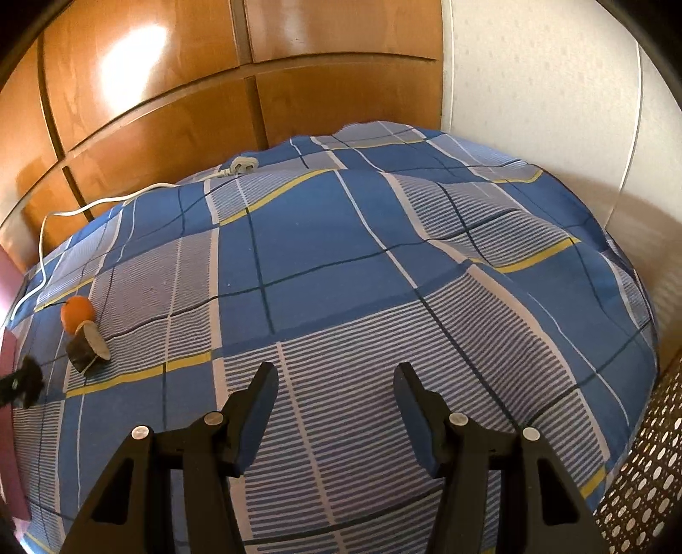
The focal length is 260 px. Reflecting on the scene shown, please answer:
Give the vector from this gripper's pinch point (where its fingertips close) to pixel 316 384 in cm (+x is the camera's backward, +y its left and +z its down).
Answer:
(-0.1, 1.1, 0.8)

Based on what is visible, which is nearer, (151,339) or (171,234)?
(151,339)

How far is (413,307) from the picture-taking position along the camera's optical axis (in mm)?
159

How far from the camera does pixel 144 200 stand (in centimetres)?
28.5

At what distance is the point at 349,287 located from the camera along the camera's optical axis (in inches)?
6.85

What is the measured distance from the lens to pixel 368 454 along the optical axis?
10.3 cm

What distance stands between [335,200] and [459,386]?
181 mm

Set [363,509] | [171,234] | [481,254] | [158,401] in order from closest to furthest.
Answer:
[363,509] < [158,401] < [481,254] < [171,234]

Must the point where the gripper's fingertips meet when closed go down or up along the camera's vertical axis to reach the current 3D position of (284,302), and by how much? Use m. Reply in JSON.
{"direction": "up", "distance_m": 0.033}

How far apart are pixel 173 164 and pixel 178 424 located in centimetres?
43.9

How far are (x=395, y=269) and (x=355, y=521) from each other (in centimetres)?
15.7

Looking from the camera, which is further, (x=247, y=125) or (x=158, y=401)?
(x=247, y=125)

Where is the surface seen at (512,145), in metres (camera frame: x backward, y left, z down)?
(-0.326, -0.313, -0.268)

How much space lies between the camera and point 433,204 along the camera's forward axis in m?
0.20

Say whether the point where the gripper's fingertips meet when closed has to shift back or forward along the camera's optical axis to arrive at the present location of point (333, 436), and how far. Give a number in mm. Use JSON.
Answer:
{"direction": "back", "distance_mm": 19}

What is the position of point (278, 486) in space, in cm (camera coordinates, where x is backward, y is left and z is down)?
(-9.3, 2.5, 8.5)

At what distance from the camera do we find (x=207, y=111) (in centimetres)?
31.7

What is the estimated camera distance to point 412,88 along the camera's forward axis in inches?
15.37

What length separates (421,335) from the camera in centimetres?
14.5

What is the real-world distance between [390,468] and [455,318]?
0.10 m

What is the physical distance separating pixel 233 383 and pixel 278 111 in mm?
441

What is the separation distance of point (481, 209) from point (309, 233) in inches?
5.90

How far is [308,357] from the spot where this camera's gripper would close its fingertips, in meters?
0.02

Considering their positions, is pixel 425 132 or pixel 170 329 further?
pixel 425 132

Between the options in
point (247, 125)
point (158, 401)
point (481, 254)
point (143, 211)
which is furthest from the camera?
point (247, 125)

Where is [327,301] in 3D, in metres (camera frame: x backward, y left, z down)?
(-0.168, 0.005, 0.003)

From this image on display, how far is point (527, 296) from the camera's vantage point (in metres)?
0.13
